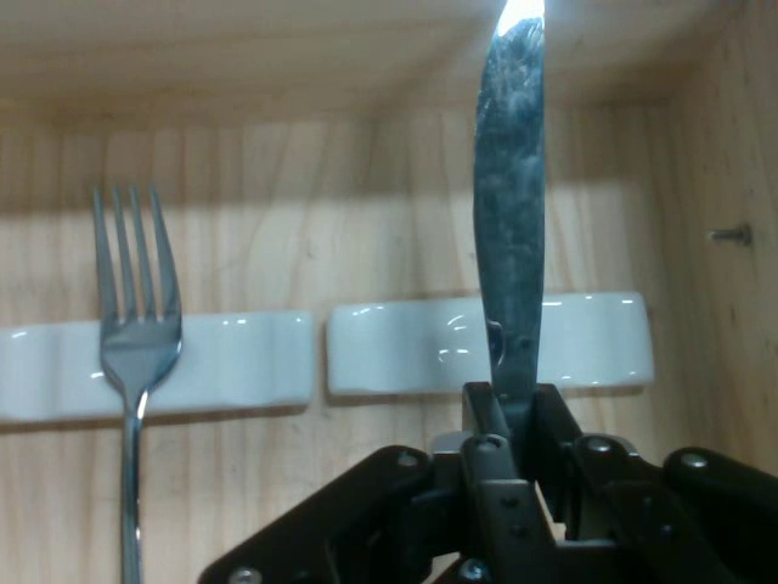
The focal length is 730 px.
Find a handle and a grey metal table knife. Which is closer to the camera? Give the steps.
Handle: at (134, 416), depth ≈ 25.2 cm
Grey metal table knife: at (508, 185), depth ≈ 17.0 cm
Depths: 17.0 < 25.2
Answer: grey metal table knife
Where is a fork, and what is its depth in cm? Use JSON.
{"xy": [139, 341], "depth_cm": 25.5}
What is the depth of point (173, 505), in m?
0.26
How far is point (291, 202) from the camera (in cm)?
28.2
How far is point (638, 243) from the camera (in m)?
0.28
